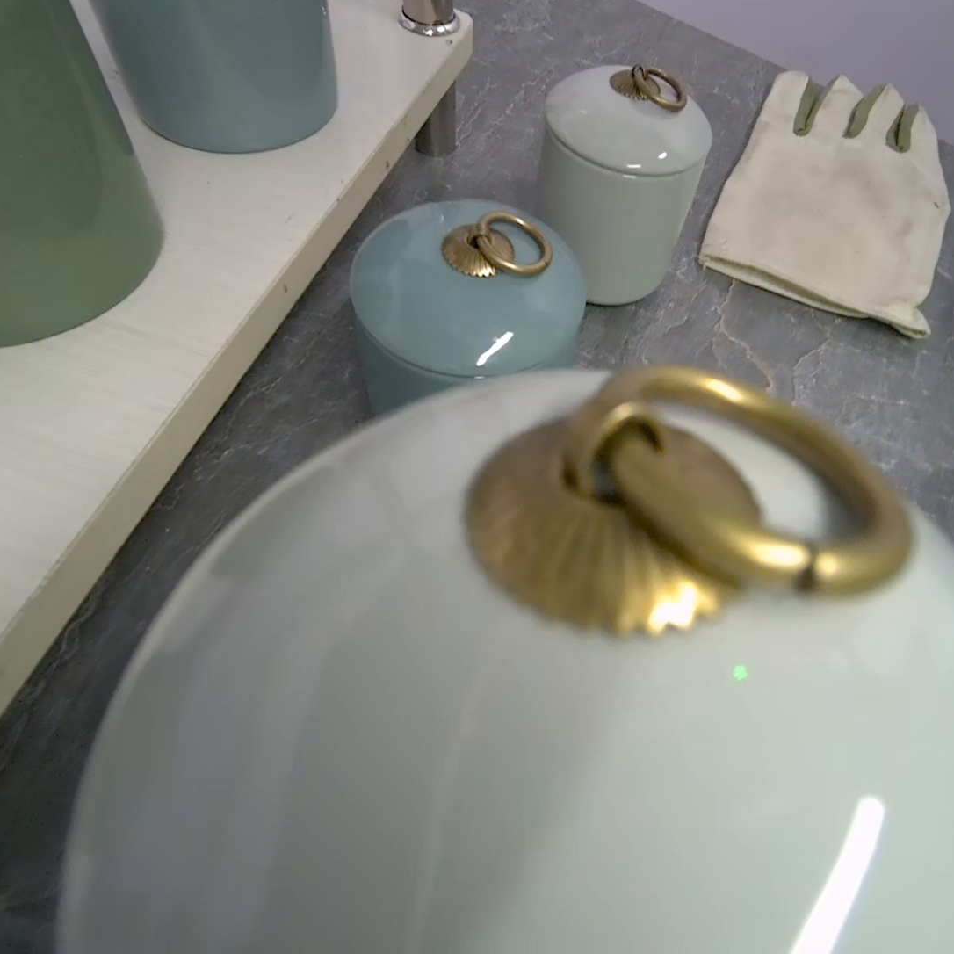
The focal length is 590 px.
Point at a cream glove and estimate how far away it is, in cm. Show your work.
Position in the image: (832, 202)
Edges: (739, 161), (946, 225)
Size in pixels = √((946 - 739)² + (225 - 161)²) = 217 px
Actual size ≈ 13.3 cm
Depth = focal length × actual size / size in pixels = 590 × 13.3 / 217 = 36.2 cm
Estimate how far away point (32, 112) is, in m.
0.140
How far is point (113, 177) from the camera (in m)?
0.167
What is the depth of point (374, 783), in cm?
6.7
